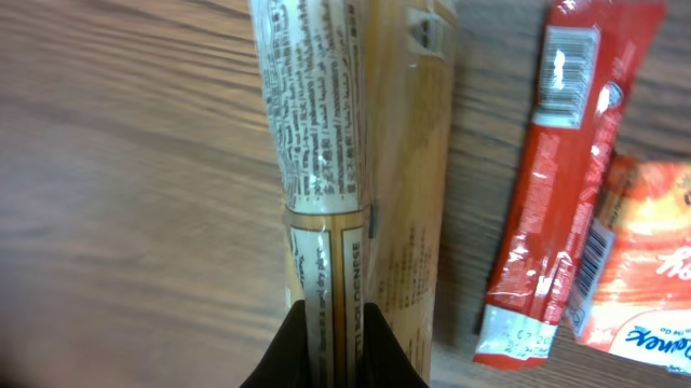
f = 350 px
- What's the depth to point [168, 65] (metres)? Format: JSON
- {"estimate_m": 0.174}
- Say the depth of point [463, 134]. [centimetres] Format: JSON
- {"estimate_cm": 14.4}
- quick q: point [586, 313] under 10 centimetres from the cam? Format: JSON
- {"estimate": false}
